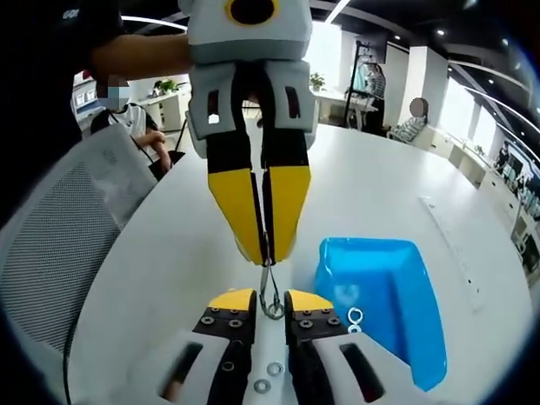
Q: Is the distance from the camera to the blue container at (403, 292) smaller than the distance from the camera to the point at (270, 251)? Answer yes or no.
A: No
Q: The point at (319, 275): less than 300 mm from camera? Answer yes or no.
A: Yes
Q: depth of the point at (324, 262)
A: About 149 mm
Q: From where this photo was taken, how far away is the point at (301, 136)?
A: About 92 mm
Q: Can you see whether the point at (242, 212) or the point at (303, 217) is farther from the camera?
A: The point at (303, 217)
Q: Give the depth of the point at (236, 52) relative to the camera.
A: About 85 mm
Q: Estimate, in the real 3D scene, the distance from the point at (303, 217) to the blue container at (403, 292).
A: About 174 mm
